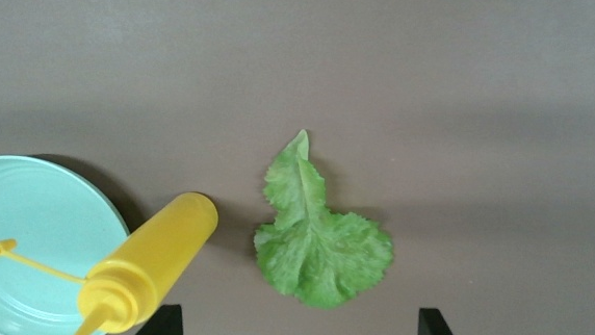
If a function returns true when its first argument is farther from the camera, does `check(the leaf, the yellow squeeze bottle at <127, 285>)` return true?
(A) no
(B) yes
B
To back away from the mint-green plate at <65, 226>, should the gripper move toward the left or right side of the image?
(A) left
(B) right
B
If the leaf is handed over to where the yellow squeeze bottle at <127, 285> sits, which way does it travel in the image, right or left?
(A) left
(B) right
A
Which way do you tap the leaf, left or right in this view, to open the gap between it and the yellow squeeze bottle at <127, 285>?
(A) left
(B) right
B
To find the mint-green plate at <65, 226> in a copy of this photo rotated 180 degrees, should you look on the right or left?
(A) right
(B) left
A
Leaving out the nearer of the yellow squeeze bottle at <127, 285> and the leaf to the camera, is the leaf the one left?
(A) no
(B) yes
B
